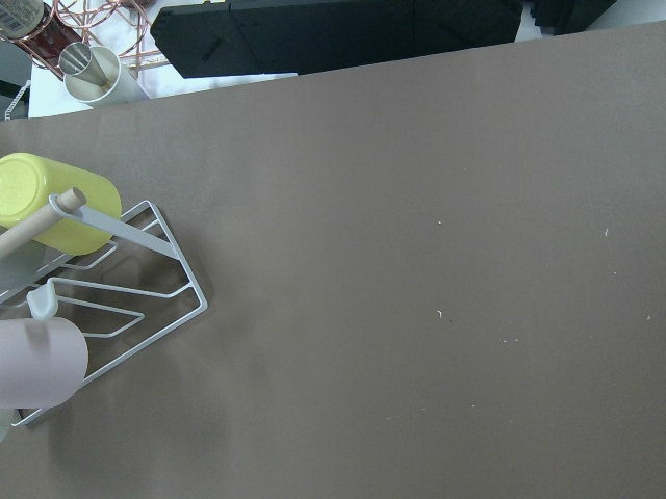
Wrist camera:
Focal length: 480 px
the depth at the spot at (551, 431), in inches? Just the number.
16.1
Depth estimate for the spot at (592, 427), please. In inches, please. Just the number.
16.0
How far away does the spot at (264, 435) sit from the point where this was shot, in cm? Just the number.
44.9
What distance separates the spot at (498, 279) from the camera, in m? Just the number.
0.441
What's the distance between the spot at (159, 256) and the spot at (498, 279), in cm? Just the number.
33.6
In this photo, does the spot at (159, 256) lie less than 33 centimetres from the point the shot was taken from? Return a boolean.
False
